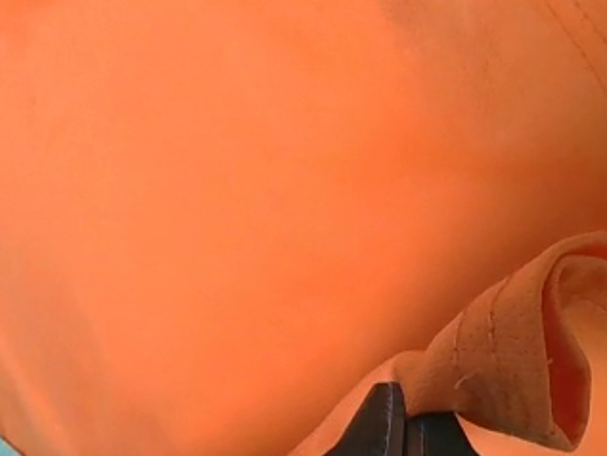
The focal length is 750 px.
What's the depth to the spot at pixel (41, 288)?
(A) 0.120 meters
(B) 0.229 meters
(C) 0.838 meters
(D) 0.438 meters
(D) 0.438 meters
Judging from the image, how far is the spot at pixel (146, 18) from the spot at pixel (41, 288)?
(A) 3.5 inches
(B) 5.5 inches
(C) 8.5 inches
(C) 8.5 inches
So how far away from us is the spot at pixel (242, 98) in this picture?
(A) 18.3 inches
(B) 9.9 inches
(B) 9.9 inches
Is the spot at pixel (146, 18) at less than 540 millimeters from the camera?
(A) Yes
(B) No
(A) Yes
